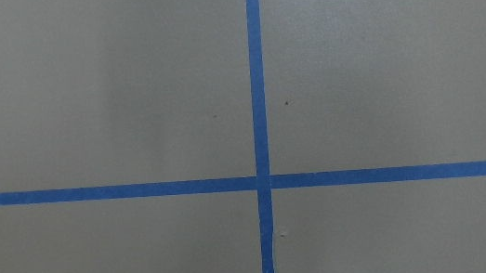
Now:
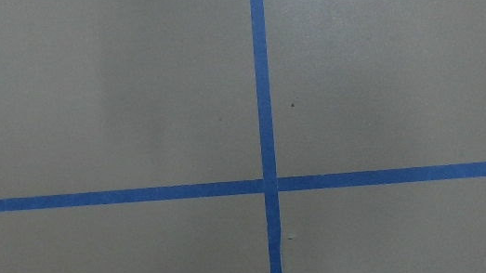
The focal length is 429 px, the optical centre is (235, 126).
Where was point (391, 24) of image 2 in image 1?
[385, 23]
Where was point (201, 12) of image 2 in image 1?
[196, 10]
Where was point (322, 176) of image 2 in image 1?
[315, 174]
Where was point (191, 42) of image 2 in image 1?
[187, 39]
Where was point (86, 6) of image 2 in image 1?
[83, 2]
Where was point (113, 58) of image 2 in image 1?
[109, 55]
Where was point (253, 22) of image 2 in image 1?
[248, 20]
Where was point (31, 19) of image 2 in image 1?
[28, 15]
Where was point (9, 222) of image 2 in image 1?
[4, 216]
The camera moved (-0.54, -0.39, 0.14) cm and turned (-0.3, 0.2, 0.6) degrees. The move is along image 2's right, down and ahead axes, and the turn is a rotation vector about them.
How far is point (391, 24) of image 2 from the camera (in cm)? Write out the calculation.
Same point in image 1: (385, 23)
Lens distortion: small
Without the rotation = (385, 23) rotated by (0.3, -0.2, -0.6) degrees = (382, 19)
Parallax in x = 382 − 391 = -9 px, too small to triangulate
Depth by eye ≈ 31.4 cm
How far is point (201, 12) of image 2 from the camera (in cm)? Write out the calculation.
Same point in image 1: (196, 10)
Lens distortion: small
Without the rotation = (196, 10) rotated by (0.3, -0.2, -0.6) degrees = (193, 8)
Parallax in x = 193 − 201 = -8 px, too small to triangulate
Depth by eye ≈ 33.4 cm
